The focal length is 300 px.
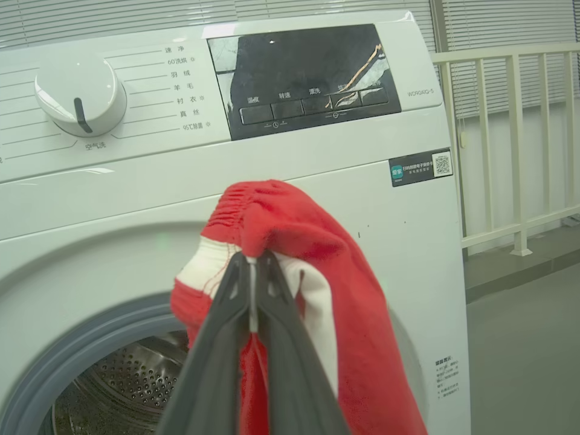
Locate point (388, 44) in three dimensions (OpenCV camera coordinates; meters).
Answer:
(0.090, -0.160, 0.277)

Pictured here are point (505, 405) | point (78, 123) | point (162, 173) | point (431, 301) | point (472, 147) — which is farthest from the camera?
point (472, 147)

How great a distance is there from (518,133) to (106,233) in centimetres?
169.0

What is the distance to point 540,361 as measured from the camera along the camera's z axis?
948 mm

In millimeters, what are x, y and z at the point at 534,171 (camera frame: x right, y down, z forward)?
(1201, -226, 1554)

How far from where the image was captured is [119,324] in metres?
0.212

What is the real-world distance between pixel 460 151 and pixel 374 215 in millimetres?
1391

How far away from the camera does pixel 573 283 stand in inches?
51.82

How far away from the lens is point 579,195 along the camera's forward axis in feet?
5.444

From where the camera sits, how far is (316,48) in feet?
0.839

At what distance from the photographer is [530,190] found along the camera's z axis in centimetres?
157.0

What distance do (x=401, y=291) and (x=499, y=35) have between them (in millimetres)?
1609

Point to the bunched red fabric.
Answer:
[289,223]

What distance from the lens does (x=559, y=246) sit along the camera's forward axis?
4.977 feet

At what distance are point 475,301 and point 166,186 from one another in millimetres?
1453

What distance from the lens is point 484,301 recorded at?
131.1 cm

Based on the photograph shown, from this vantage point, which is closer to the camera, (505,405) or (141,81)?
(141,81)

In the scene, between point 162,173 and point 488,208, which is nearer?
point 162,173
